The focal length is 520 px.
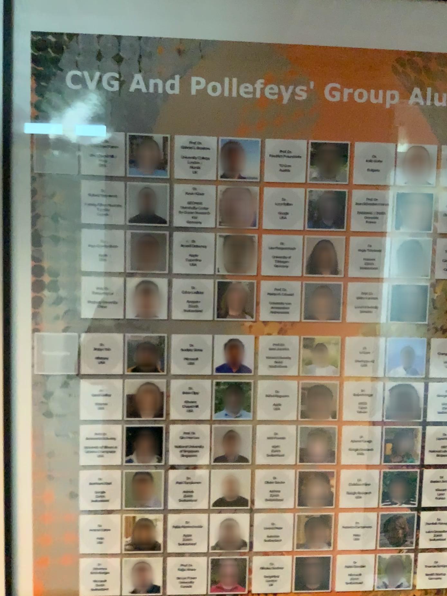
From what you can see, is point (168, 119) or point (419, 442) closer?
point (168, 119)

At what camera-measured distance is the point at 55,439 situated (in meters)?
0.89

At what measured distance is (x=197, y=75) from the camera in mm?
853

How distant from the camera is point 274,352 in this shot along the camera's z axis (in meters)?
0.90

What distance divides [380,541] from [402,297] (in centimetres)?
45

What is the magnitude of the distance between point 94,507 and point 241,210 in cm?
57

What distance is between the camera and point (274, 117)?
34.2 inches

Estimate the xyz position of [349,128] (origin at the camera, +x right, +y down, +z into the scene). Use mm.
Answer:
(215, -289, 877)

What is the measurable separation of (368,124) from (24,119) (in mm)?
577

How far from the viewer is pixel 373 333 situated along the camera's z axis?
912 mm

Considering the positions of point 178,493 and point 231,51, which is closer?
point 231,51

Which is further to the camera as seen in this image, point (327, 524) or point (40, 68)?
point (327, 524)

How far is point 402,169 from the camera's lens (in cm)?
89

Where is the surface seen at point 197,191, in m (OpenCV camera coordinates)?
(-0.04, -0.18, 0.87)

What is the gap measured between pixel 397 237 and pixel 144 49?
531 mm

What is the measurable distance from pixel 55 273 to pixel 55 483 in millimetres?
364

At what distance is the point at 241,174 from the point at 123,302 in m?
0.30

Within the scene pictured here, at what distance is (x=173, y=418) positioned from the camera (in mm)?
902

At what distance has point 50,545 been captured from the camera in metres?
0.91

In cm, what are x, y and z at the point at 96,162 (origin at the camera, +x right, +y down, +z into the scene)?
(-21, -22, 85)

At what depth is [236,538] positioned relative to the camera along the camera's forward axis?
928mm
